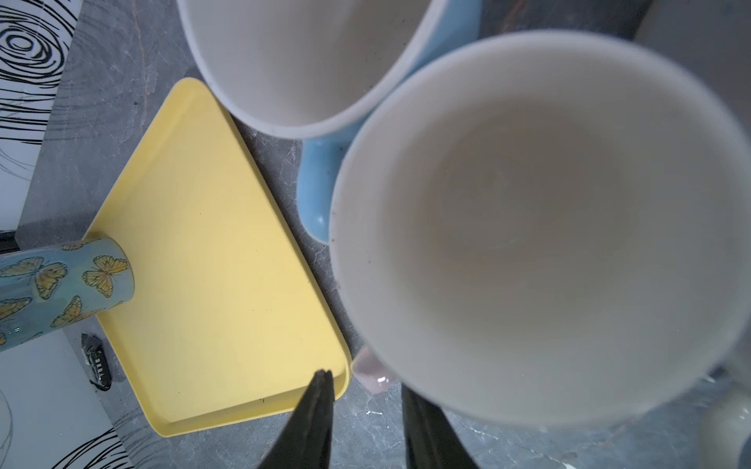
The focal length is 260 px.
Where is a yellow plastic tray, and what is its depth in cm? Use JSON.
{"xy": [223, 334], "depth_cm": 27.4}
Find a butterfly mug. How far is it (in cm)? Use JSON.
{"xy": [61, 284], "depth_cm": 27.4}
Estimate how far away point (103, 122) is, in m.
0.291
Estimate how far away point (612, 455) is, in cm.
14.9
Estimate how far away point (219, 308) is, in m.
0.267
